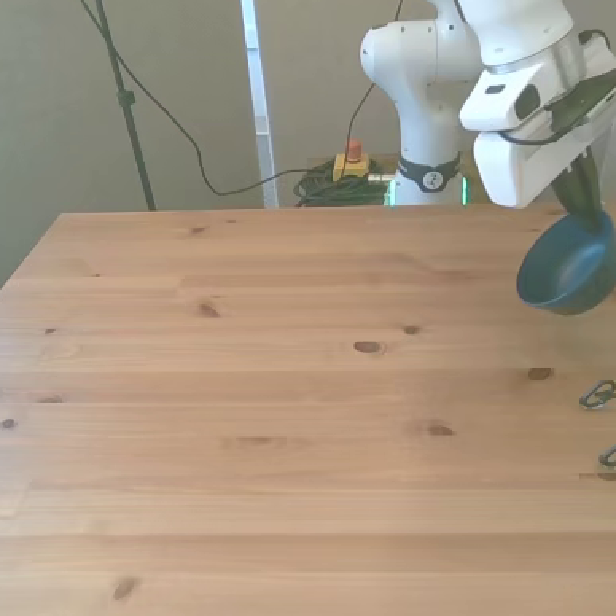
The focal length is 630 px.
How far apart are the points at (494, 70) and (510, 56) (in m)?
0.02
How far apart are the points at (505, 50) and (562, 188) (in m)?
0.17
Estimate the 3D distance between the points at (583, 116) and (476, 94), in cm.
11.8
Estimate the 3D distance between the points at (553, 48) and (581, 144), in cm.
11.9
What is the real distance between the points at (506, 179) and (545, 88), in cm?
8.7
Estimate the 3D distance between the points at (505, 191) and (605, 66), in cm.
17.6
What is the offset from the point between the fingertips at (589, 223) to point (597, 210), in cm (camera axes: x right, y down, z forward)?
0.3, -1.3, -1.3
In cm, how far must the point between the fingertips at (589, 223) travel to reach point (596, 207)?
2.3
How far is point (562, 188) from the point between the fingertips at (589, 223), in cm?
6.5
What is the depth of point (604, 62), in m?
0.63
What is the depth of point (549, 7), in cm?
54.6
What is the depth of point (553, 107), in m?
0.59
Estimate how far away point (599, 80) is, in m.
0.63
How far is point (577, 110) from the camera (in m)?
0.62
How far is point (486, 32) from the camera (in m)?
0.57
